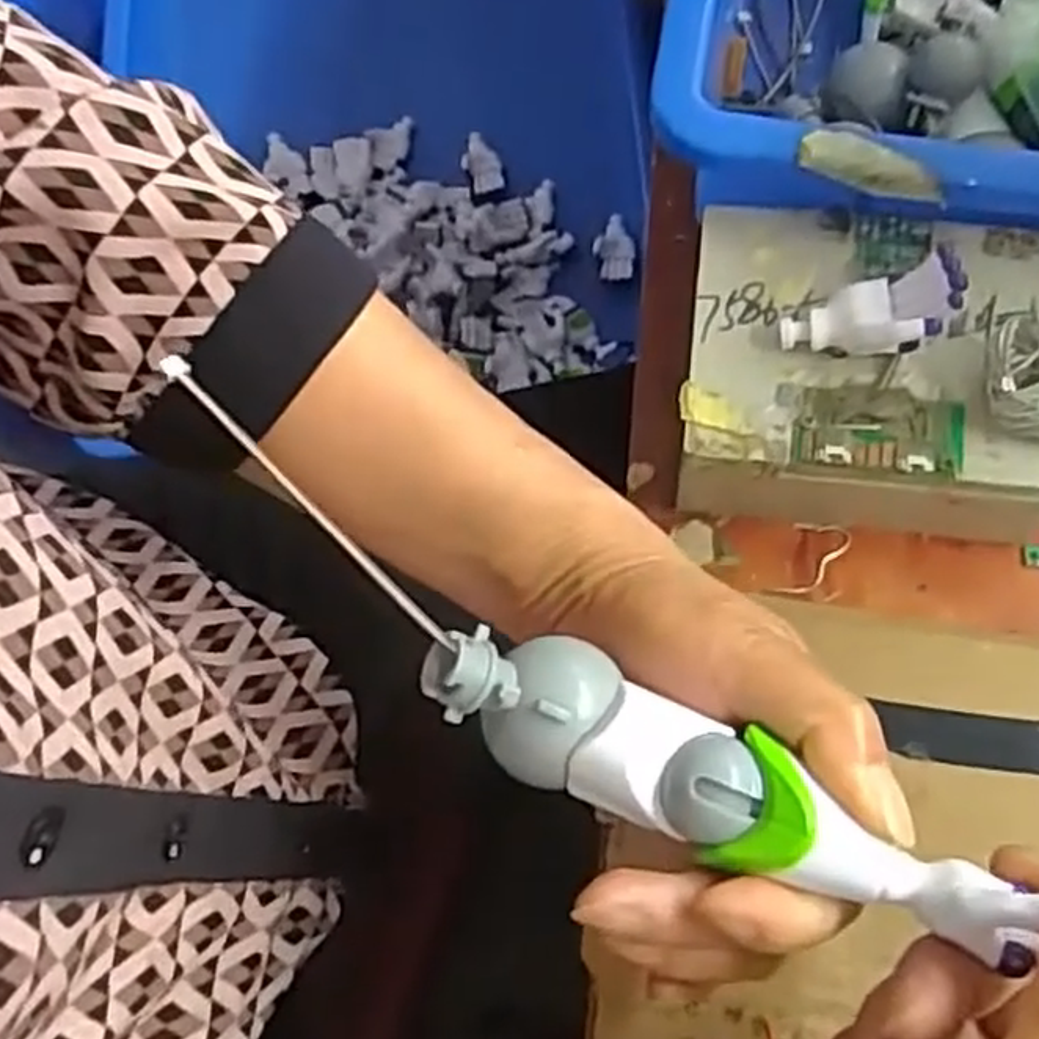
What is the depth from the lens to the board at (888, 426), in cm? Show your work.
Edges: (791, 425), (964, 440)
Physical size across the view ≈ 5.4 cm
Apparent size = √((964 - 791)² + (440 - 425)²) = 174 px
Focal length ≈ 1060 px
Depth = focal length × physical size / apparent size = 1060 × 5.4 / 174 = 32.9 cm
